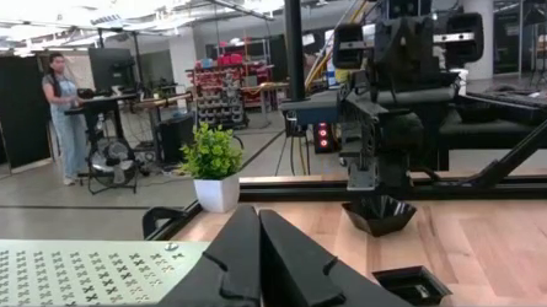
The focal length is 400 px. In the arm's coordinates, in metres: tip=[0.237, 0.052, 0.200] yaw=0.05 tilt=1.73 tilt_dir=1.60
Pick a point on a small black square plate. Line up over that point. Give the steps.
Small black square plate: at (412, 283)
Spot straight below the gripper: below the image
Error right in the image ≈ 0.158 m
Error up in the image ≈ 0.266 m
Image right, in the arm's axes = (cos(yaw), sin(yaw)) = (cos(0.05), sin(0.05)) = (0.999, 0.050)
Image up, in the arm's axes = (-sin(yaw), cos(yaw)) = (-0.050, 0.999)
Move = error right × image right + error up × image up = 0.158 × (0.999, 0.050) + 0.266 × (-0.050, 0.999) = (0.145, 0.274) m
Goal = tip + move = (0.237, 0.052) + (0.145, 0.274) = (0.382, 0.326) m
Length of the move = √(0.145² + 0.274²) = 0.310 m
Lined up before moving (within 0.02 m)? 0.310 ≥ 0.02, so no
